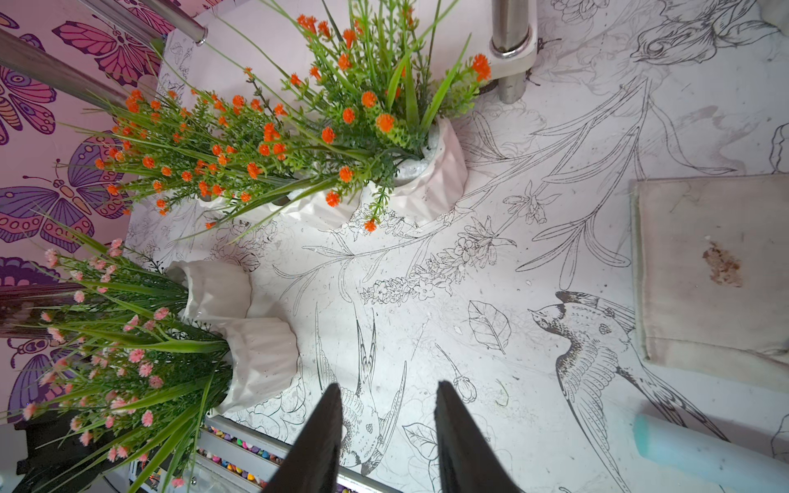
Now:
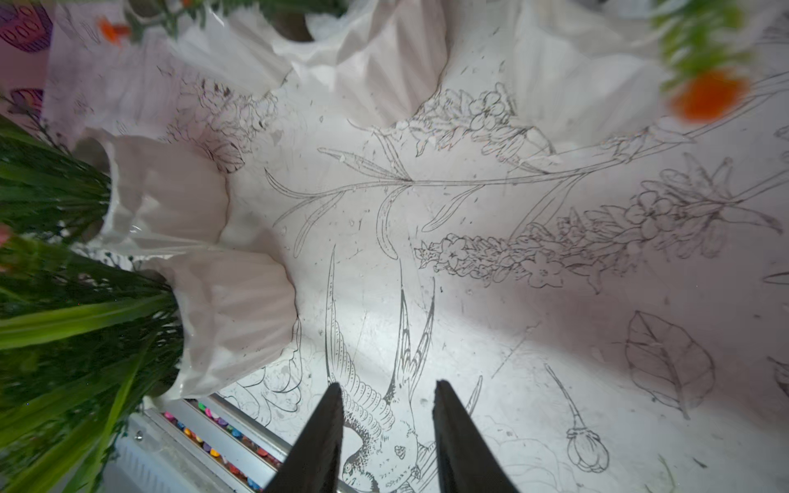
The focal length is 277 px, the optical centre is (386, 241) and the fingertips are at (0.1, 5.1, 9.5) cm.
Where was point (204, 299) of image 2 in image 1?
[242, 342]
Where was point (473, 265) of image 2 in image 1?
[390, 295]
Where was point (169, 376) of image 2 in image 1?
[225, 390]
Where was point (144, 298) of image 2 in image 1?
[213, 342]
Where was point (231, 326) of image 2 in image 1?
[258, 357]
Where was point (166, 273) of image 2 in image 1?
[221, 331]
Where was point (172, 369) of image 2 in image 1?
[226, 387]
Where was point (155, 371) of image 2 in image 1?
[219, 384]
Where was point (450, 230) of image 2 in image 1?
[376, 278]
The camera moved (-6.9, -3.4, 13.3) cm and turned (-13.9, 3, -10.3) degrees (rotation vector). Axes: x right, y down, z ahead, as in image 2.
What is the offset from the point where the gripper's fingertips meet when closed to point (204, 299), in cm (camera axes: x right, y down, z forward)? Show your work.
Match in image 1: (242, 342)
Lens distortion: small, but non-square pixels can throw off triangulation
Depth ≈ 16.4 cm
Right of the camera ≈ -10.8 cm
Down from the camera ≈ 3.2 cm
Offset = (right, down, depth) − fingertips = (-10.8, 3.2, 16.4) − (0.1, 5.1, 9.5) = (-10.9, -1.9, 6.9) cm
Would closing now pinch that exact spot? no
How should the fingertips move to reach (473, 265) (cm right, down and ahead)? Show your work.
Match in image 1: (390, 295)
Lens distortion: small
With the camera's turn undone = (390, 295) rotated by (13.9, -3, 10.3) degrees = (372, 226)
Shift in x = 372 − 473 = -101 px
Pixels from centre = 372 − 386 = -14 px
Depth = (focal length × move right − pixels from centre × move ahead) ÷ shift = (277 × (-6.9) − (-14) × 13.3) ÷ (-101) = (-1911.3 − (-186.2)) ÷ (-101) = -1725.1 ÷ (-101) = 17.1 cm
Right of the camera ≈ 5.3 cm
Down from the camera ≈ 1.3 cm
Offset = (right, down, depth) − fingertips = (5.3, 1.3, 17.1) − (0.1, 5.1, 9.5) = (5.2, -3.8, 7.6) cm
Would closing now pinch that exact spot? no
